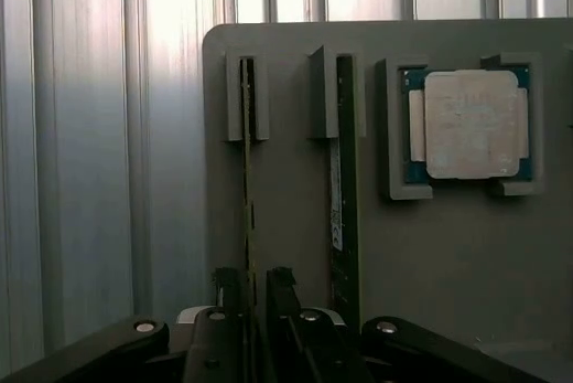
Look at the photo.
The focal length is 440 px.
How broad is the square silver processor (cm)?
4.0
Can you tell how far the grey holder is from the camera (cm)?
18.4
